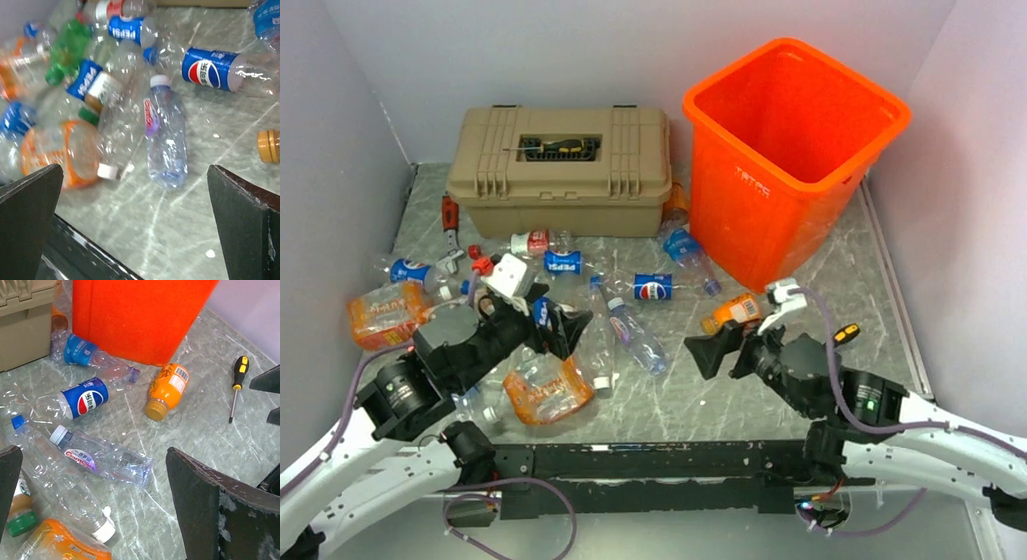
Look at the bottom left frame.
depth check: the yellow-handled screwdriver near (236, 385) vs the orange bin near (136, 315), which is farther the yellow-handled screwdriver
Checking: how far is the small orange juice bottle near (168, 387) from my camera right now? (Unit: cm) roughly 48.1cm
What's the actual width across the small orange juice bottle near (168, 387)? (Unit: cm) roughly 6.6cm
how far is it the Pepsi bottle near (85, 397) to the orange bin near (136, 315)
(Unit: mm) roughly 188mm
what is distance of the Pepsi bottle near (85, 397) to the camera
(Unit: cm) roughly 44.0cm
